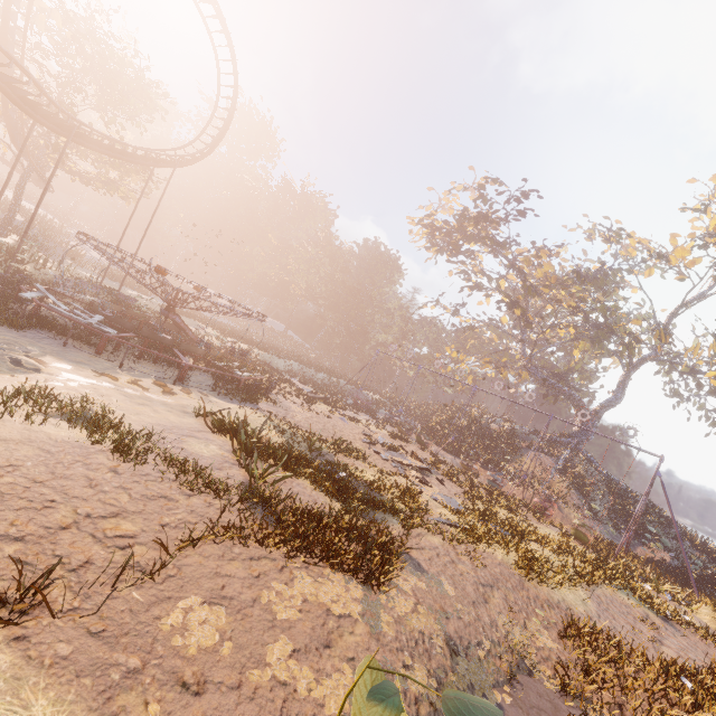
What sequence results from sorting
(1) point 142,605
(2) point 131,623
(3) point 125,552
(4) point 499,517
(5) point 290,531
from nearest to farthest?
(2) point 131,623 < (1) point 142,605 < (3) point 125,552 < (5) point 290,531 < (4) point 499,517

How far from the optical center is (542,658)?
7.84 metres

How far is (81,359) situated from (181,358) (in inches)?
152

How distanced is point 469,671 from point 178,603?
200 inches

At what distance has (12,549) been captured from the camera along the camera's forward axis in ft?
14.4

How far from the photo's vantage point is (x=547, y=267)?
118 feet

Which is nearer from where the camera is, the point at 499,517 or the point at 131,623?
the point at 131,623

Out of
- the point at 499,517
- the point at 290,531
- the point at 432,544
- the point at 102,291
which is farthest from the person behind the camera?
the point at 102,291

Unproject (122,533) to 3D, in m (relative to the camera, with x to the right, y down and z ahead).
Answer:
(-3.57, 2.65, 5.43)

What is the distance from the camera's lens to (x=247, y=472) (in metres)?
9.16

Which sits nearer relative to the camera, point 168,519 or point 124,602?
point 124,602

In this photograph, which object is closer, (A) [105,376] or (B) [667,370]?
(A) [105,376]

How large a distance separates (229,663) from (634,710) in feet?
26.5

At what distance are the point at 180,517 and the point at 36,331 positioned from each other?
12.2 metres

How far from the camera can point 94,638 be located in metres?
3.81

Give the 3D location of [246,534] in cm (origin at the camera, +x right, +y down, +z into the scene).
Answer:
(-210, 333, 676)

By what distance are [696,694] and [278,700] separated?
29.8ft

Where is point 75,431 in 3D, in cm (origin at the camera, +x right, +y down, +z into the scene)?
(-613, 159, 777)

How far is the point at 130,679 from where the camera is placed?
3.59 meters

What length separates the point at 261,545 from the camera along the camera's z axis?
6527mm

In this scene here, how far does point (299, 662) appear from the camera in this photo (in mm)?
4621

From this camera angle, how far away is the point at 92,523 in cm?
536

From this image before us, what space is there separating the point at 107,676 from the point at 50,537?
7.23 ft
